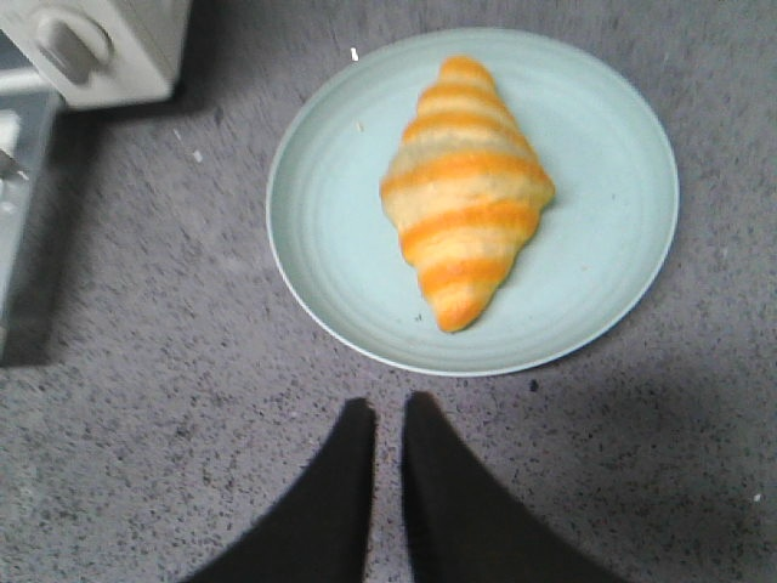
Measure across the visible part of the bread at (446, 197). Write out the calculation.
True size ≈ 7.4 cm
Edges: (394, 224), (534, 154)
Size in pixels = sqrt((534 - 394)^2 + (224 - 154)^2) = 157 px
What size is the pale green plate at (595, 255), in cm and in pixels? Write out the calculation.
True size ≈ 19.8 cm
Edges: (267, 202), (678, 202)
Size in pixels = 678 - 267 = 411 px
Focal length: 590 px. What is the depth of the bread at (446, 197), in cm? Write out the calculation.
Distance = focal length * true size / size in pixels = 590 * 7.4 / 157 = 27.8 cm
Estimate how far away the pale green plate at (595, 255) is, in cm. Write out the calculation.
Distance = focal length * true size / size in pixels = 590 * 19.8 / 411 = 28.4 cm
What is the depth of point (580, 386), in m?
0.272
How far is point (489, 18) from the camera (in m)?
0.371
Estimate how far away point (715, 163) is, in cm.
30.9
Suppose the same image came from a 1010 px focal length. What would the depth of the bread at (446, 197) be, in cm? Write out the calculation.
Distance = focal length * true size / size in pixels = 1010 * 7.4 / 157 = 47.6 cm
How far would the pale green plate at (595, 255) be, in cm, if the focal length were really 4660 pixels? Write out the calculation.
Distance = focal length * true size / size in pixels = 4660 * 19.8 / 411 = 224.5 cm
